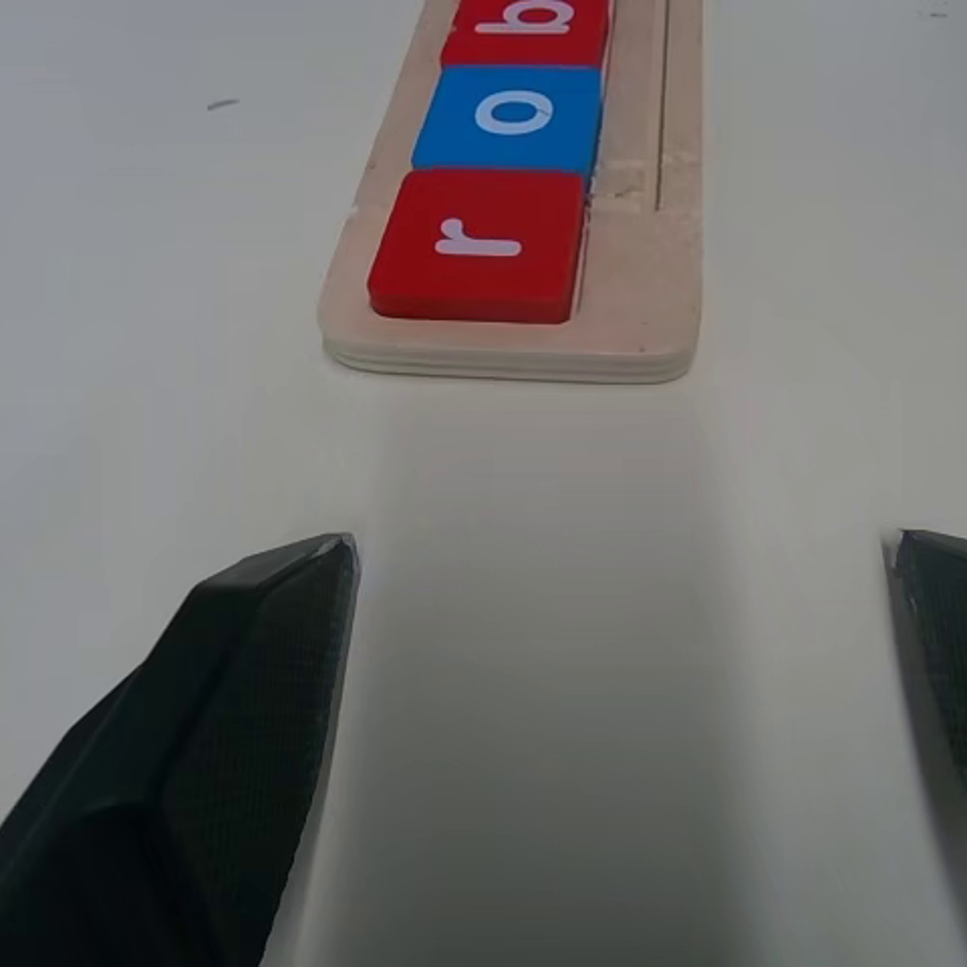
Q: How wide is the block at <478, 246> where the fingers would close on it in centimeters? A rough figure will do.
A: roughly 3 cm
